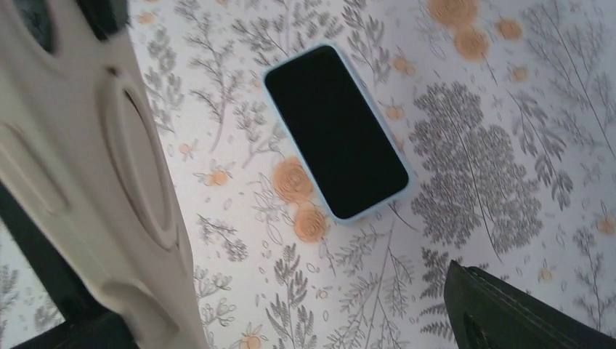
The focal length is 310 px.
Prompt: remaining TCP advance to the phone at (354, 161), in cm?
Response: Approx. 16.8 cm.

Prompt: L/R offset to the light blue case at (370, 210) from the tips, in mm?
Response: 44 mm to the right.

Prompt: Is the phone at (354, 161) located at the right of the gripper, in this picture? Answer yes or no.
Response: yes

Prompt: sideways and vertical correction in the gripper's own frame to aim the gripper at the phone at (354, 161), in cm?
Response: You'd move 3.0 cm to the right and 2.7 cm down.

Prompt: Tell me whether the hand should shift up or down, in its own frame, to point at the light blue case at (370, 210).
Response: Go down.

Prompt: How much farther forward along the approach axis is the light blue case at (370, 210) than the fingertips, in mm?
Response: About 145 mm along the axis.

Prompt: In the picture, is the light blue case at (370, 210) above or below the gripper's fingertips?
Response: The light blue case at (370, 210) appears above the gripper's fingertips in the picture.

